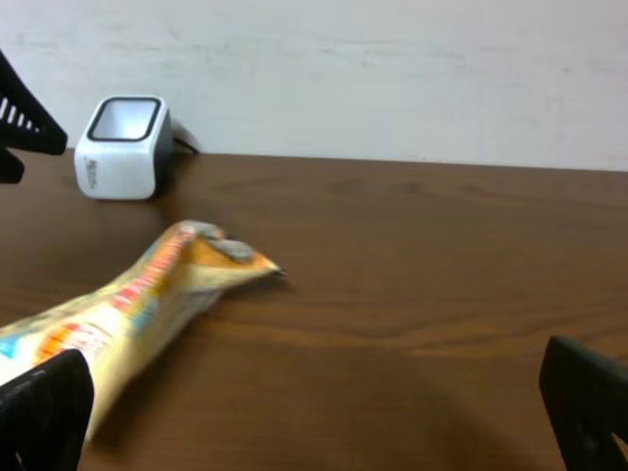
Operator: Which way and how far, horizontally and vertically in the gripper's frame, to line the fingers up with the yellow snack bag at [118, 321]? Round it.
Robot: Left by 11cm / down by 8cm
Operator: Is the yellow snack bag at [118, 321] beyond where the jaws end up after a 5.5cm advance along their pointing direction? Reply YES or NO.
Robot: YES
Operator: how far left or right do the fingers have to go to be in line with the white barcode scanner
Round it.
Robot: Left by 20cm
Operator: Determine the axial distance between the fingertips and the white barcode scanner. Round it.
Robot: Approx. 39cm
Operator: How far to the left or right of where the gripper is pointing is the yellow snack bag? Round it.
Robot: Left by 11cm
